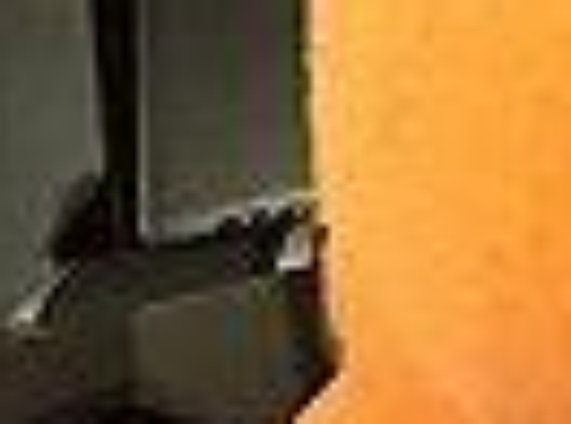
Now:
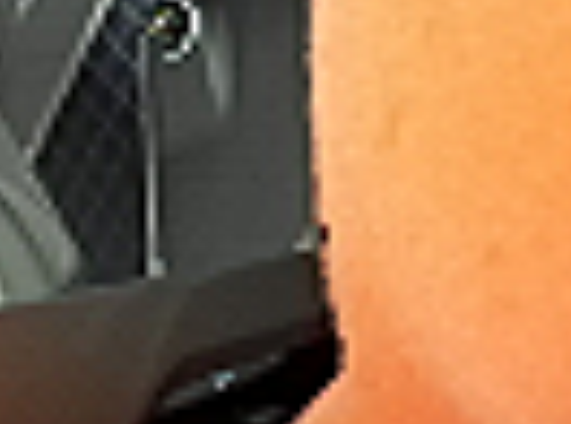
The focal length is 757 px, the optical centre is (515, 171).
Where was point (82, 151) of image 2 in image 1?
out of view
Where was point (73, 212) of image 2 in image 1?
out of view
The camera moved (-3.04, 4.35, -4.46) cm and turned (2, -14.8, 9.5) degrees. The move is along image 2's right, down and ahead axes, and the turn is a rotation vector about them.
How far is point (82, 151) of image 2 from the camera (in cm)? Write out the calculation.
Match in image 1: out of view, so can't triangulate
Depth ≈ 120.9 cm
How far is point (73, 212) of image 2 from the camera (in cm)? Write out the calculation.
Match in image 1: out of view, so can't triangulate
Depth ≈ 121.5 cm
